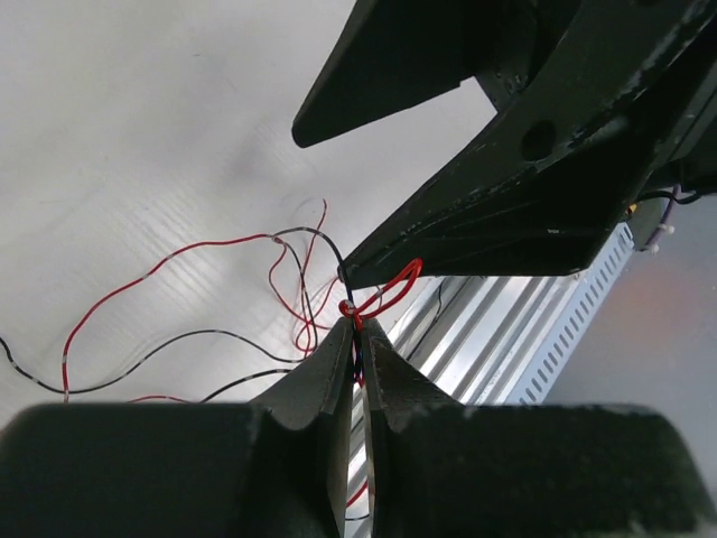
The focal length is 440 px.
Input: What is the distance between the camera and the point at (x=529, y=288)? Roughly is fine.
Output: ~39 centimetres
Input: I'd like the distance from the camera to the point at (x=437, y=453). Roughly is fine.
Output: ~3 centimetres
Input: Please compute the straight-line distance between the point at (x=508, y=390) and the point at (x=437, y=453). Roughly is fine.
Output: ~39 centimetres
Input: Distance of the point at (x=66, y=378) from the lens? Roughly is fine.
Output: ~24 centimetres
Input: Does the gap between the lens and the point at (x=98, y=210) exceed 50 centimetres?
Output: Nope
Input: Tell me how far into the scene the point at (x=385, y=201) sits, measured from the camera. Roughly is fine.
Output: ~33 centimetres
